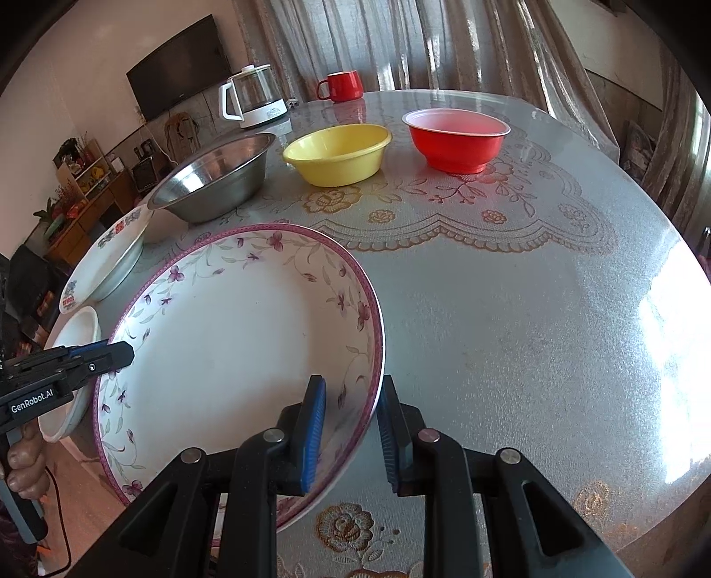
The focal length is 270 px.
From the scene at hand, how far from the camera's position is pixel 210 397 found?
0.460 feet

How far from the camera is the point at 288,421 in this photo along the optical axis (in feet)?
0.289

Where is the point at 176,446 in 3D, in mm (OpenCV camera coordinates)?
(-102, 80, 123)

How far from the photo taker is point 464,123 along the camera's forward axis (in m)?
0.245

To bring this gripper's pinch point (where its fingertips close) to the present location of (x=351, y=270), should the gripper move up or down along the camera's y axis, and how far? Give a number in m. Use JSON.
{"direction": "up", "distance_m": 0.058}

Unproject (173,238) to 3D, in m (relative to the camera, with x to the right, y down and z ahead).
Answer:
(-0.215, -0.087, 0.276)

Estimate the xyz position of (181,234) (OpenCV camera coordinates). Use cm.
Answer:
(-20.4, -9.3, 27.7)

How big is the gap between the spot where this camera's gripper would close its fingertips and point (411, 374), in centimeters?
3.1

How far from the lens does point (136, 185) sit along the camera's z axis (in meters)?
1.922

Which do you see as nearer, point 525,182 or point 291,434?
point 291,434

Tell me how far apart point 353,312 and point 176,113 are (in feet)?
8.454

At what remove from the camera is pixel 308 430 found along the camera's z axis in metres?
0.082

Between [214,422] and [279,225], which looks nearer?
[214,422]

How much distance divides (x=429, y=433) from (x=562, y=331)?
0.118m

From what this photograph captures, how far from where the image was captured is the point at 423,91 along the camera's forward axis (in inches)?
22.02

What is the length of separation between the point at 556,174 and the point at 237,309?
1.215 ft

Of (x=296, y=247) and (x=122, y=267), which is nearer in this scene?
(x=296, y=247)

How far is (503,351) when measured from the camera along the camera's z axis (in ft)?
0.427

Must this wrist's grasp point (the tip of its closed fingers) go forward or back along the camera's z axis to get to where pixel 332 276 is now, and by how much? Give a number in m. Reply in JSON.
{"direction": "forward", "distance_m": 0.031}

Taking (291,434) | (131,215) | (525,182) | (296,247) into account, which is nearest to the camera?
(291,434)

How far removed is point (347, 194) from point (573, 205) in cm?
23.6

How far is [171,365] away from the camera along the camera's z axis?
158 millimetres

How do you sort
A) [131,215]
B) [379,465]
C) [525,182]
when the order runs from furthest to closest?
[131,215] → [525,182] → [379,465]

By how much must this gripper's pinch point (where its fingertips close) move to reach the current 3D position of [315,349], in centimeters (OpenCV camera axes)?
(-1.9, -1.6, 1.7)

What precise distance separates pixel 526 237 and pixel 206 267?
254 mm

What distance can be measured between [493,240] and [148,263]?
0.356 metres

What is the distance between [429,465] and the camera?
0.067m
